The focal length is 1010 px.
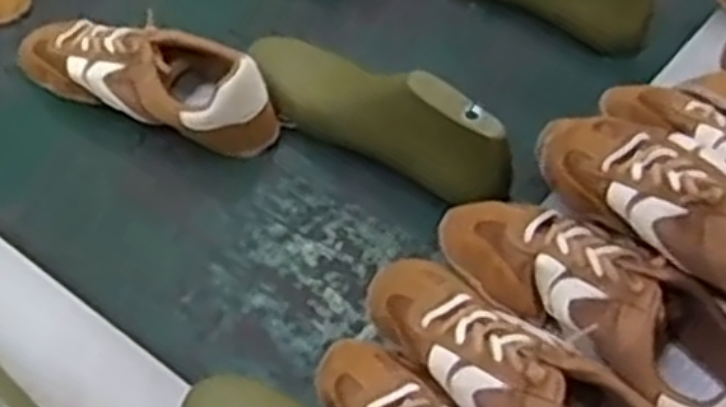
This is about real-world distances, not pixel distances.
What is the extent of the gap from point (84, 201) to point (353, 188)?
22.4 centimetres

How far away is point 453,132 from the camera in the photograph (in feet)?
2.583

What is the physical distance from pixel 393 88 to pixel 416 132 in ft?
0.135

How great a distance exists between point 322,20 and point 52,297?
0.425m

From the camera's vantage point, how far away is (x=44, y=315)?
2.294 feet

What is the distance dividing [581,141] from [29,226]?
0.432 m

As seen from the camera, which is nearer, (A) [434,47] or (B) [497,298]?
(B) [497,298]

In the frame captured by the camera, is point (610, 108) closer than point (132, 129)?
Yes

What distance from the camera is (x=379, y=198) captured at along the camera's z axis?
856mm

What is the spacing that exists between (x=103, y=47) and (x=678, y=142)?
1.546 feet

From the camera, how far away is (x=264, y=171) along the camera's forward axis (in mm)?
861

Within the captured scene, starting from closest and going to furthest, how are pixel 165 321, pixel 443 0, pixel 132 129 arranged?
pixel 165 321, pixel 132 129, pixel 443 0

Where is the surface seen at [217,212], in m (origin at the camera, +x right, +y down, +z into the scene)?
(-0.120, 0.007, 0.832)

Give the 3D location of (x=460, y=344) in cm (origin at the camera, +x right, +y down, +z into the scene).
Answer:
(6.1, 8.9, 64.2)

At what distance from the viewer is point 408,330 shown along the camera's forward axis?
0.663m

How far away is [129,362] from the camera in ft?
2.263

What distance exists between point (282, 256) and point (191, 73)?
201mm

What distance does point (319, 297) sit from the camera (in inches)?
30.84

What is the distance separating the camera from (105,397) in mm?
669

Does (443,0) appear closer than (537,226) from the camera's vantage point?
No

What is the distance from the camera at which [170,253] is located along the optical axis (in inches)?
31.45

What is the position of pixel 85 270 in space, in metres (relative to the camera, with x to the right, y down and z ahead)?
(-0.216, 0.052, 0.777)

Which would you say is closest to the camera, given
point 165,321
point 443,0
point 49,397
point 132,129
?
point 49,397
